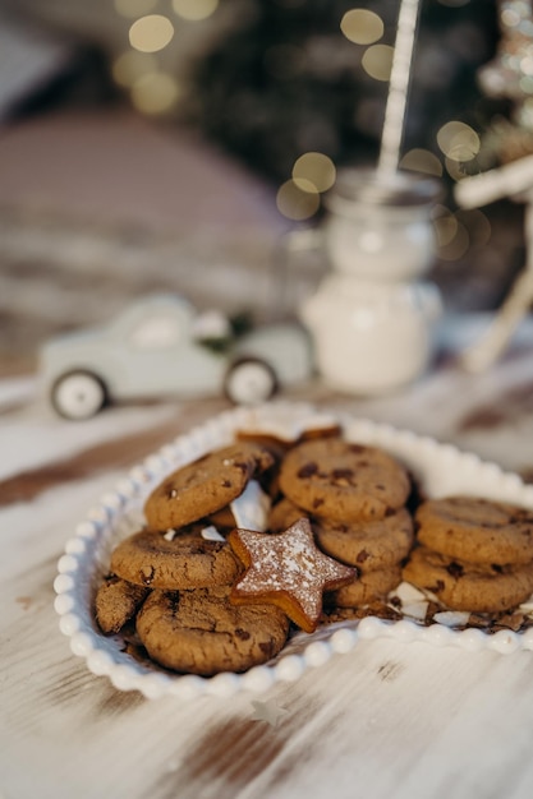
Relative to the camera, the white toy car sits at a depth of 66.3cm.
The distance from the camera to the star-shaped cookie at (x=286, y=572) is 46.5cm.
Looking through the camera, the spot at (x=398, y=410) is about 67.3cm away.
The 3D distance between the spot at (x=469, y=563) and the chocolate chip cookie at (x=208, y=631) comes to 12.3cm.
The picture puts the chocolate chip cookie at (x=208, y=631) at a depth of 45.1cm.
